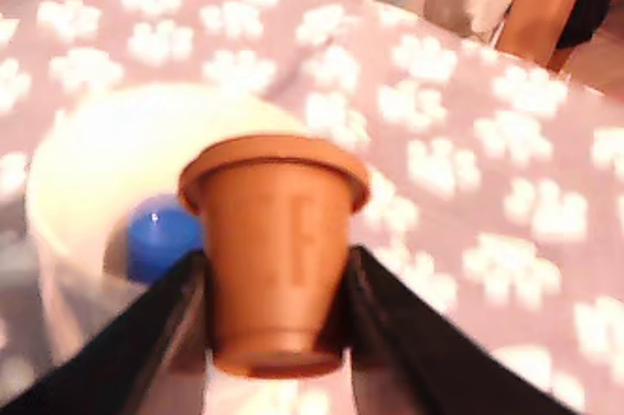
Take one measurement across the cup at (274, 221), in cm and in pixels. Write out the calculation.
Real size: about 3.5 cm
Opposite edges: (274, 136), (274, 376)
Size in pixels = 376 - 136 = 240 px
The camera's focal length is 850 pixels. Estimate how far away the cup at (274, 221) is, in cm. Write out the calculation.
Depth = focal length * real size / size in pixels = 850 * 3.5 / 240 = 12.4 cm
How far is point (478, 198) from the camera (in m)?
0.344
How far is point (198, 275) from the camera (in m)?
0.118
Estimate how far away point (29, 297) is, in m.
0.277
